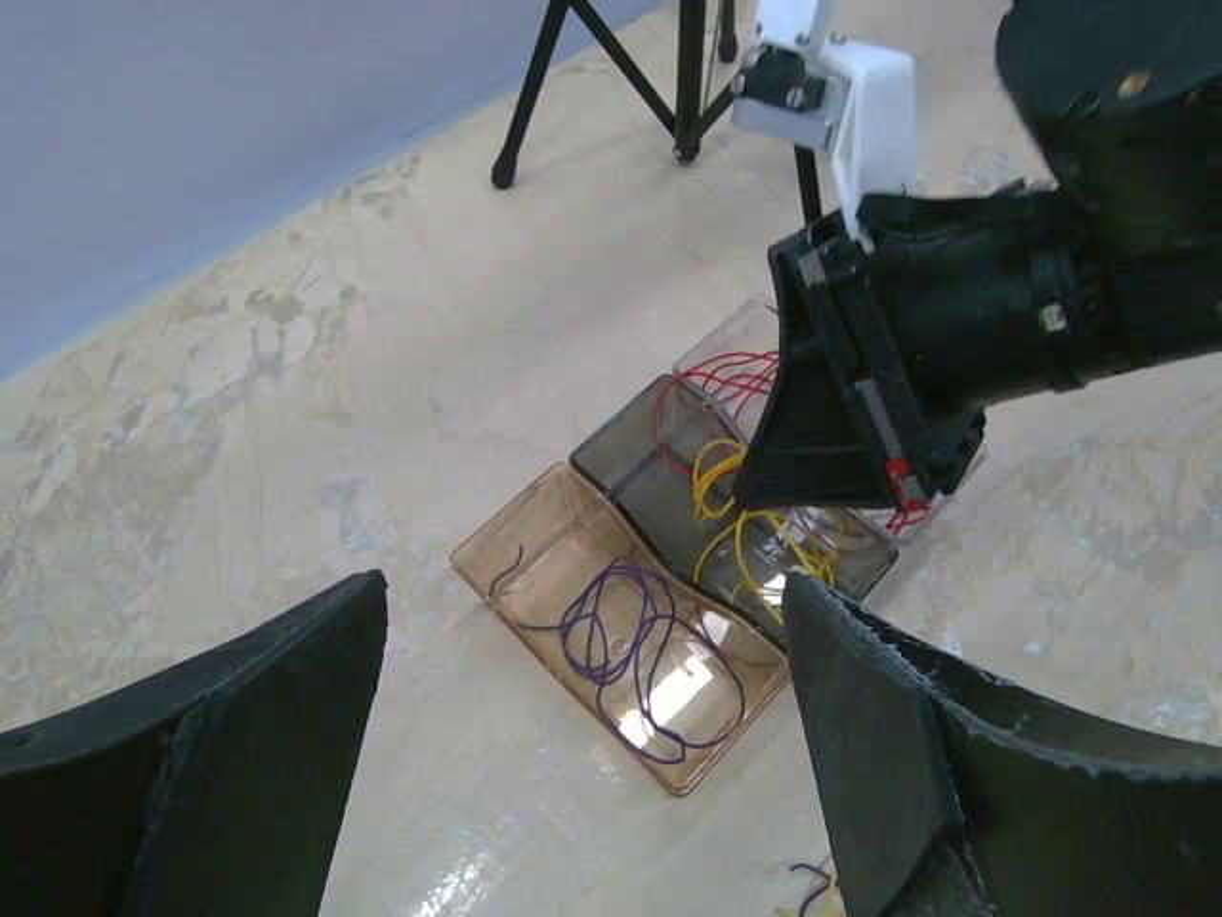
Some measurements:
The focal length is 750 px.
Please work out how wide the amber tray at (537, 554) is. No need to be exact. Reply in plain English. roughly 8 cm
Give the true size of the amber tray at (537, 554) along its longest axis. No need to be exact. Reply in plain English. I make the amber tray at (537, 554) about 17 cm.
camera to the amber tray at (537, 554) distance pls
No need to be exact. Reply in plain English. 44 cm from the camera.
